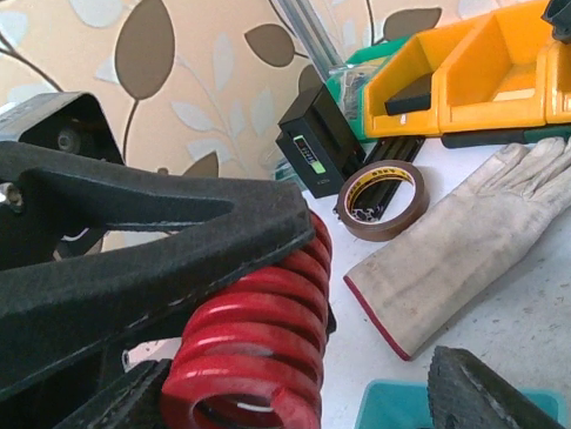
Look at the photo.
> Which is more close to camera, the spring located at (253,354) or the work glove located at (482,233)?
Comparing how far the spring located at (253,354) and the work glove located at (482,233) are from the camera, the nearer is the spring.
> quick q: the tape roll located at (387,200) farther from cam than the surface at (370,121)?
No.
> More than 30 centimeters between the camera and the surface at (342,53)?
Yes.
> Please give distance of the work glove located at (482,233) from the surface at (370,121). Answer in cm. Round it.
The direct distance between the work glove located at (482,233) and the surface at (370,121) works out to 28 centimeters.
